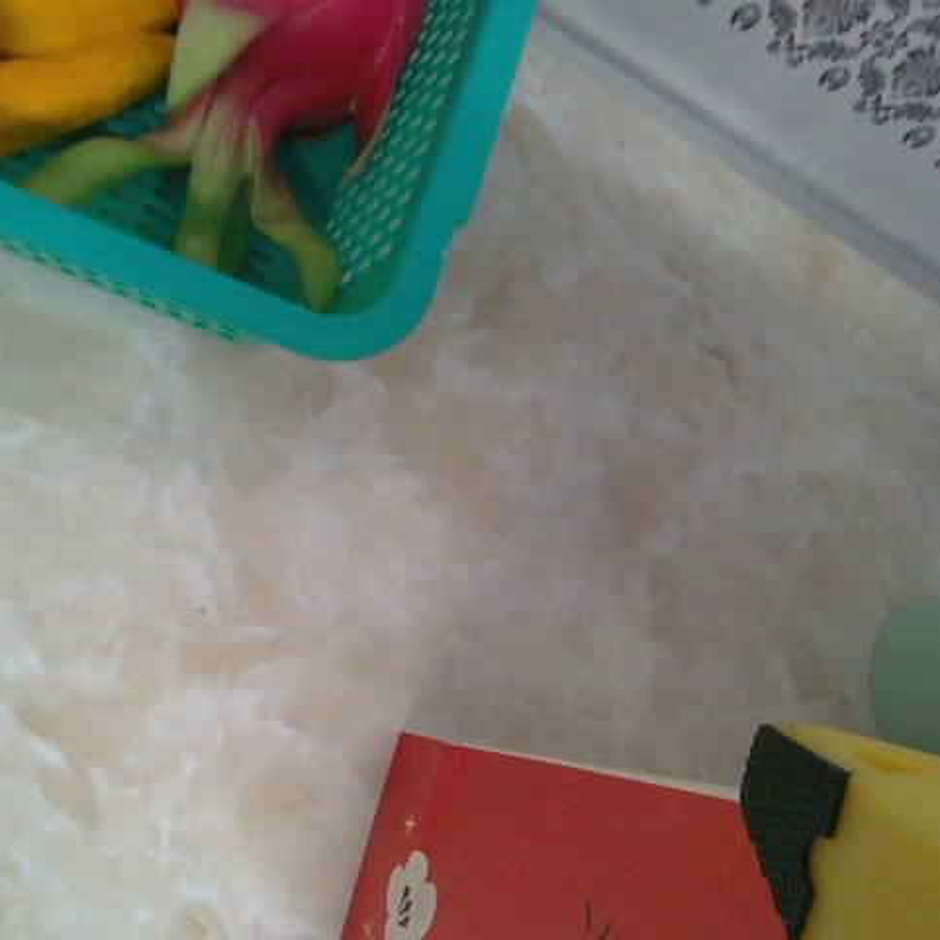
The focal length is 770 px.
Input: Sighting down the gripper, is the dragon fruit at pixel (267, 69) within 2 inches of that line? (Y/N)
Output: N.
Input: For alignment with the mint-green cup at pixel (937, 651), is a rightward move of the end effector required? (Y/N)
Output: Y.
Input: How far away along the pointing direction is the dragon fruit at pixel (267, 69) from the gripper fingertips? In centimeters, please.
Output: 24.4 centimeters.
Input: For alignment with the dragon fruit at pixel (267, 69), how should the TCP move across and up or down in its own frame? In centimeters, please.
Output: Left by 3.7 centimeters / up by 8.3 centimeters.
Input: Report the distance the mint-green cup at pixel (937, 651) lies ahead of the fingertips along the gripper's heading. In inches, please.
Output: 8.7 inches.
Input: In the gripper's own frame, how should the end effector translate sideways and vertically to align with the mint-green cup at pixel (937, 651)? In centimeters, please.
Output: Right by 27.1 centimeters / down by 16.1 centimeters.
